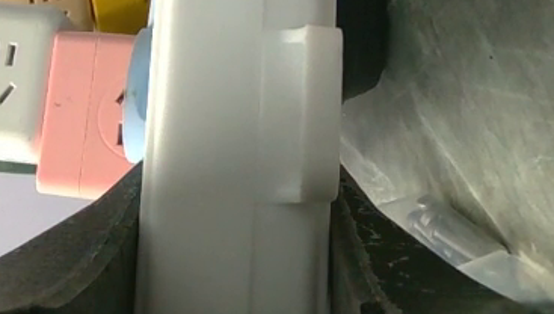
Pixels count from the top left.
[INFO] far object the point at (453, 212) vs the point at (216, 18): The point at (453, 212)
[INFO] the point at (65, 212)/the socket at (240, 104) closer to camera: The socket at (240, 104)
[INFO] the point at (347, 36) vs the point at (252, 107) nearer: The point at (252, 107)
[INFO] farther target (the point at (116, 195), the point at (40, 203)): The point at (40, 203)
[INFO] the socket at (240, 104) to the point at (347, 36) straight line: 17.9 cm
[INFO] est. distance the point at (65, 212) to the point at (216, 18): 56.9 cm
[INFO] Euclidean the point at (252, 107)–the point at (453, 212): 19.3 cm
